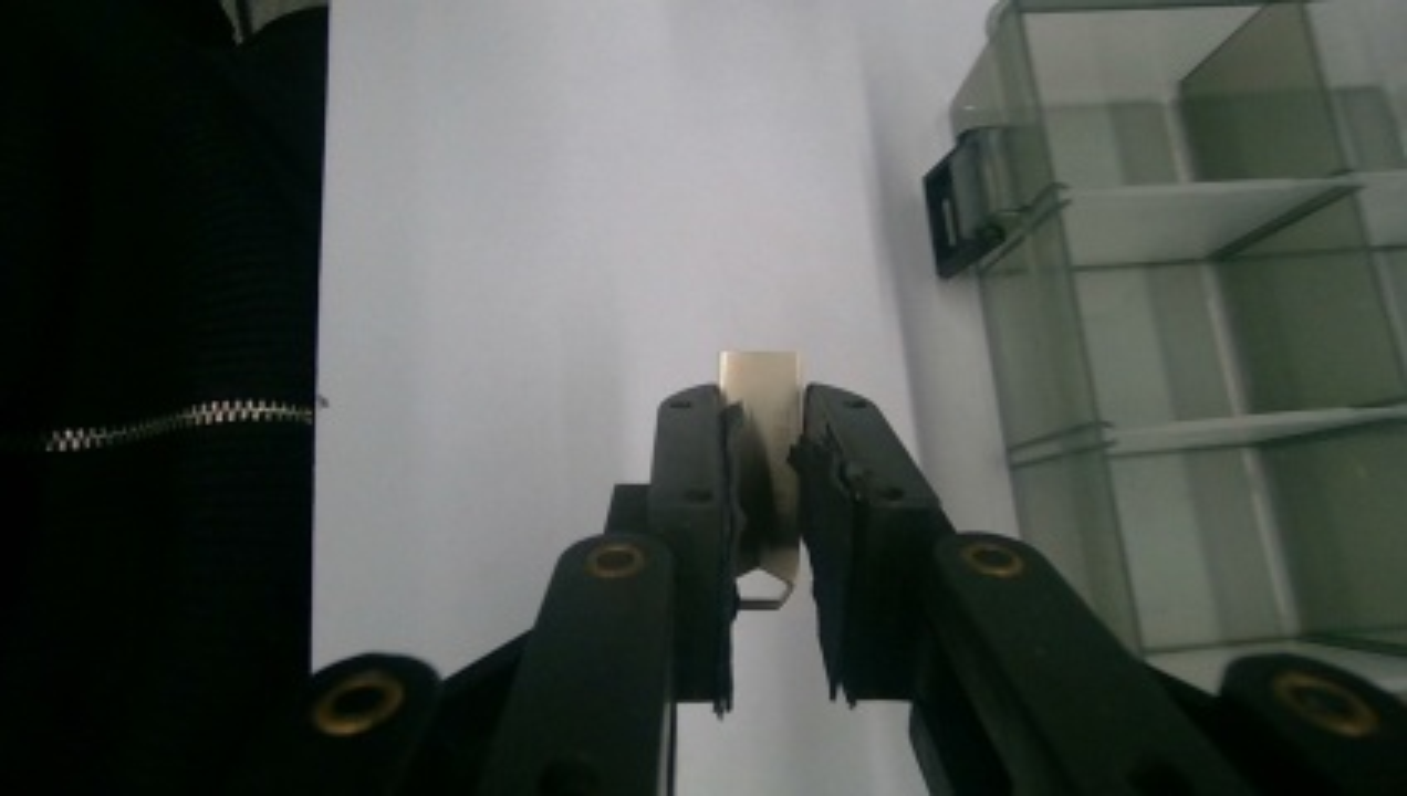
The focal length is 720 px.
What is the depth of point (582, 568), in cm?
6.8
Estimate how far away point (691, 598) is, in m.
0.074
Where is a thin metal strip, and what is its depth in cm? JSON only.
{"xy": [761, 389], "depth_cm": 11.5}
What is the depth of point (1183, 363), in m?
0.181
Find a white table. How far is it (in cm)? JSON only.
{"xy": [549, 250], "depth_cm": 17.9}
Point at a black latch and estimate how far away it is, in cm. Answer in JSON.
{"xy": [960, 200], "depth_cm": 16.3}
